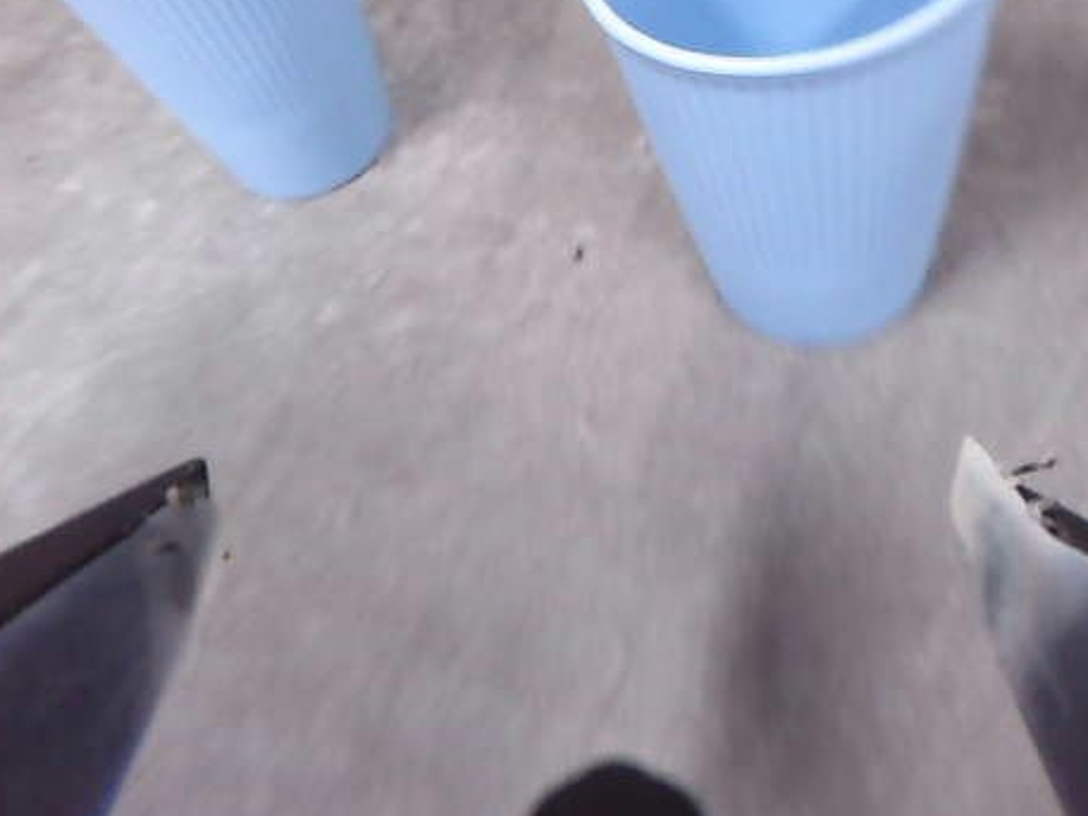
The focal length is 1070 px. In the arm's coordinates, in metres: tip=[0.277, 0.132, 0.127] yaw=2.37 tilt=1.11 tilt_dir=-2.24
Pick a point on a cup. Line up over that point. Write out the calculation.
Cup: at (237, 15)
Spot straight below the gripper: (695, 783)
Gap right in the picture ≈ -0.102 m
Gap up in the picture ≈ 0.169 m
Picture right, in the arm's axes = (cos(yaw), sin(yaw)) = (cos(2.37), sin(2.37)) = (-0.717, 0.697)
Picture up, in the arm's axes = (-sin(yaw), cos(yaw)) = (-0.697, -0.717)
Move = gap right · picture right + gap up · picture up = -0.102 · (-0.717, 0.697) + 0.169 · (-0.697, -0.717) = (-0.045, -0.192) m
New position = tip + move = (0.277, 0.132) + (-0.045, -0.192) = (0.232, -0.060) m
Length of the move = √((-0.045)² + (-0.192)²) = 0.197 m
Lined up to begin with (within 0.02 m)? 0.197 ≥ 0.02, so no
